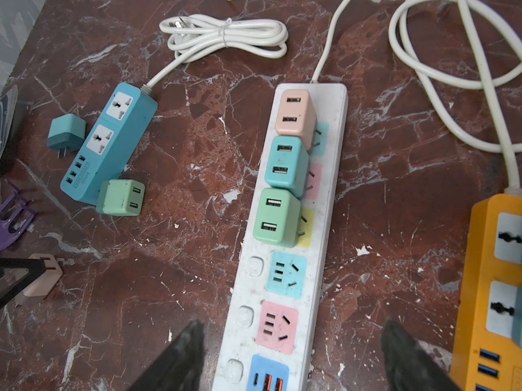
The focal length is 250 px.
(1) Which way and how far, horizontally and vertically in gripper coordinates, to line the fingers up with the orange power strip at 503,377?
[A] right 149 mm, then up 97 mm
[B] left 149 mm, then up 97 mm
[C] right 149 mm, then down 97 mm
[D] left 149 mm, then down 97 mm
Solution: [C]
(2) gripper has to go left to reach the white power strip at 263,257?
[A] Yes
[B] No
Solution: [A]
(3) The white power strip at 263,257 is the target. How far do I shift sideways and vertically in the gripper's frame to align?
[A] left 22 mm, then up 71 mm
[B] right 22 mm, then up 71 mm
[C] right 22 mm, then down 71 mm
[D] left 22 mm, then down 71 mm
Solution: [D]
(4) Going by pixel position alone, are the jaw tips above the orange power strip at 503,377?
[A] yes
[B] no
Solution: [A]
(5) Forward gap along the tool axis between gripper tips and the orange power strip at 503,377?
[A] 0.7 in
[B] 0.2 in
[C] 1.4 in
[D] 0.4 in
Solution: [C]
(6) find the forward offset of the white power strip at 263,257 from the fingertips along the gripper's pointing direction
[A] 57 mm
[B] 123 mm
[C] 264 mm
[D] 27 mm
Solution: [B]
